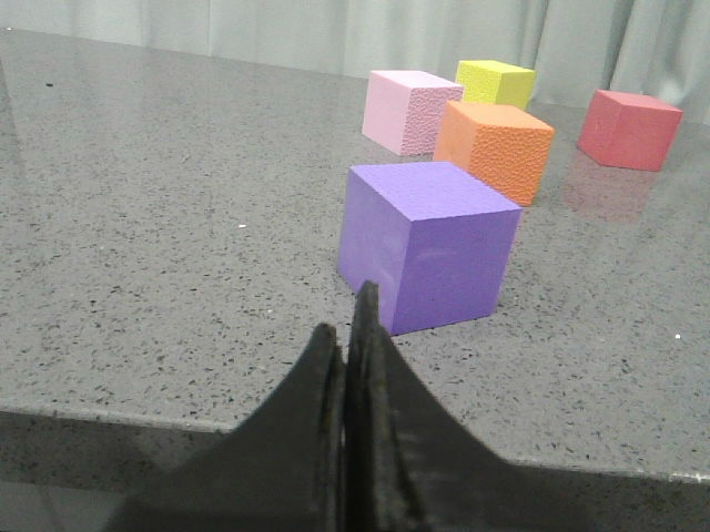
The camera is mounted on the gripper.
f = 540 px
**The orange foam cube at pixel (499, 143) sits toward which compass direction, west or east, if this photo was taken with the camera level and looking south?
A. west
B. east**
A

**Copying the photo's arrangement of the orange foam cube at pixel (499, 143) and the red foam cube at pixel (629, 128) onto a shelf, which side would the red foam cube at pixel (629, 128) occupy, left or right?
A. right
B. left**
A

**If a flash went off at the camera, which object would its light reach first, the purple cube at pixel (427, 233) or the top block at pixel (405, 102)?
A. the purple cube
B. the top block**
A

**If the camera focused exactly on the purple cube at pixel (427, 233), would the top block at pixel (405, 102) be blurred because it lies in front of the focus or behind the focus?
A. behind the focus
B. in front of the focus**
A

